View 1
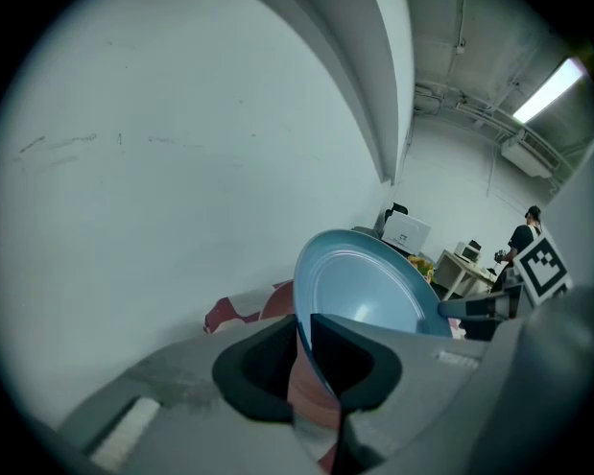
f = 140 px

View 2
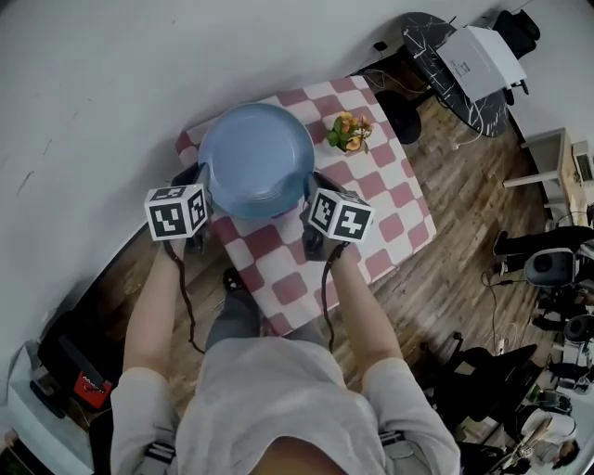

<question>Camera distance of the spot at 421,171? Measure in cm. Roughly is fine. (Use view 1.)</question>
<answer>198 cm</answer>
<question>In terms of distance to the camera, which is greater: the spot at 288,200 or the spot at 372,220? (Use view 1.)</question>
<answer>The spot at 372,220</answer>
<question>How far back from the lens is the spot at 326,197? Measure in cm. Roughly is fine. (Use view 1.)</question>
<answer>61 cm</answer>
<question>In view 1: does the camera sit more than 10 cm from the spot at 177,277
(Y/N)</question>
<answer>Y</answer>
